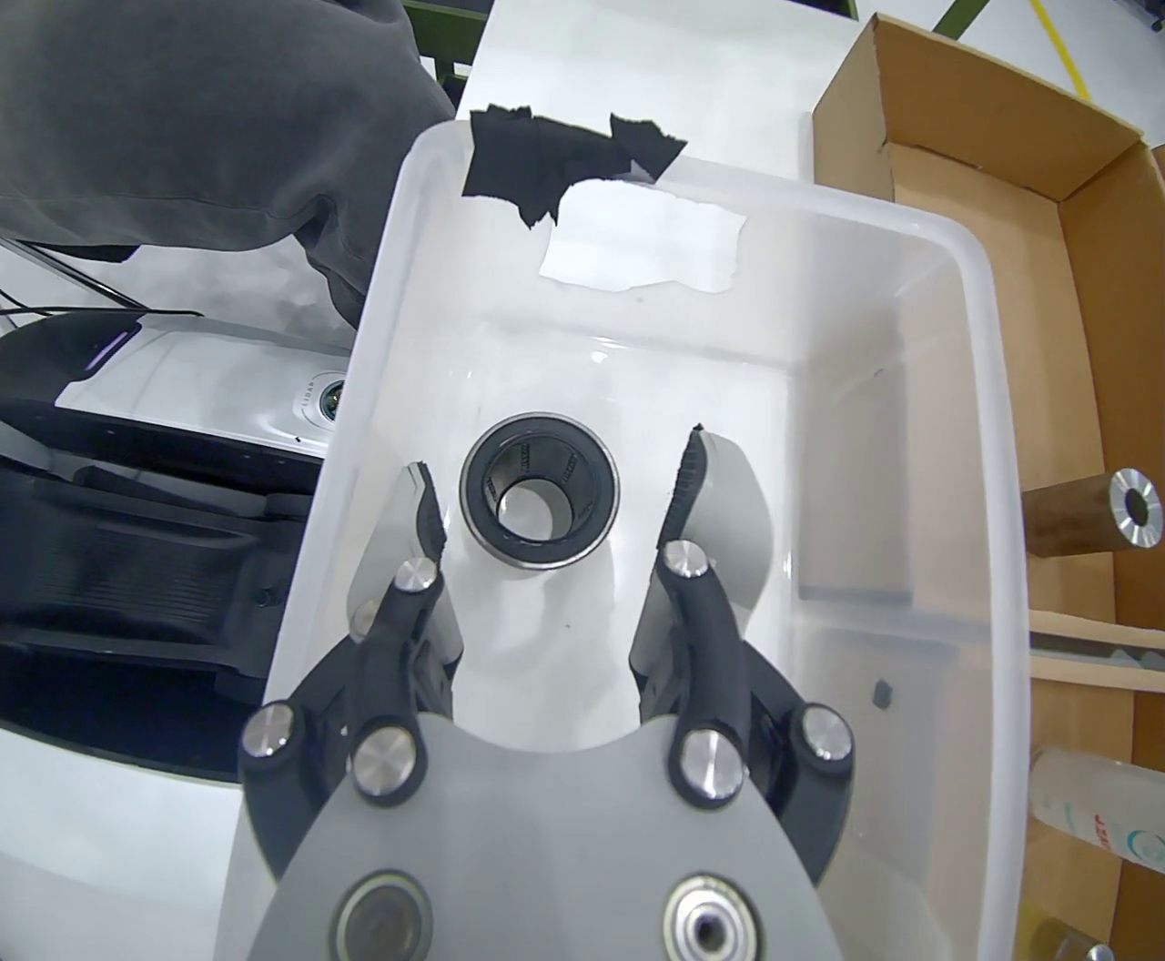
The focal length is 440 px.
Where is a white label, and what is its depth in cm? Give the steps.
Position in the image: (647, 242)
Edge pixels: (557, 225), (736, 258)
Span in the image = sqrt((736 - 557)^2 + (258 - 225)^2) = 182 px
Actual span ≈ 7.0 cm
Distance from the camera = focal length * actual span / span in the image = 440 * 7.0 / 182 = 16.9 cm
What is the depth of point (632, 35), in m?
0.287
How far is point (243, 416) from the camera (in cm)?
43.0
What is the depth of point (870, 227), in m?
0.142
